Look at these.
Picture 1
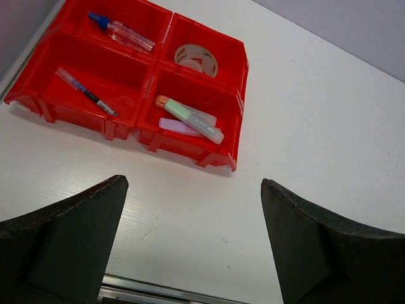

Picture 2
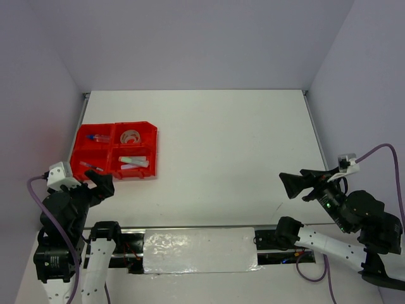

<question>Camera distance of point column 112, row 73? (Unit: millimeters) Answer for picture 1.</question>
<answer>414mm</answer>
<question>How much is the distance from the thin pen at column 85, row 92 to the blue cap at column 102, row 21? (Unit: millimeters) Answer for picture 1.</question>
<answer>143mm</answer>
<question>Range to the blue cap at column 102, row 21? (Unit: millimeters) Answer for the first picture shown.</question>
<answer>444mm</answer>
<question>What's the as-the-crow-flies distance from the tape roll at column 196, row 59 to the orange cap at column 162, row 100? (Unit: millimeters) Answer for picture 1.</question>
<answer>126mm</answer>
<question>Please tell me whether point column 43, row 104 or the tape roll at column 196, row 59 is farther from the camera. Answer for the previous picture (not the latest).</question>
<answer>the tape roll at column 196, row 59</answer>
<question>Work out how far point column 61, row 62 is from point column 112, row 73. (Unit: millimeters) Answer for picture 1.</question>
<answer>84mm</answer>
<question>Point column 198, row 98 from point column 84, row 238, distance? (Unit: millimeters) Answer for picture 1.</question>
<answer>367mm</answer>
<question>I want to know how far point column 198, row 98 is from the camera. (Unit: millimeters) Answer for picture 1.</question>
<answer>439mm</answer>
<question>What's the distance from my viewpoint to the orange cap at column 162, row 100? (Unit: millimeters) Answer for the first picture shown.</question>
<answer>435mm</answer>
